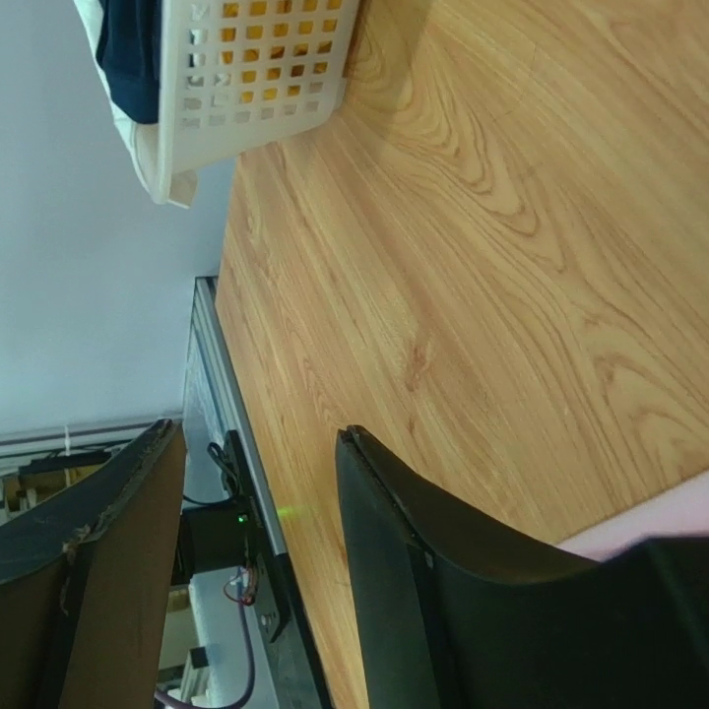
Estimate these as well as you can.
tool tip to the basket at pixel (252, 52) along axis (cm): 21.2
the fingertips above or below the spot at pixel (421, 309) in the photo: below
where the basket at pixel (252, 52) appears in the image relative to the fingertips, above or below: above
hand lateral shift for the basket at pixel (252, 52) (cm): left: 0.3
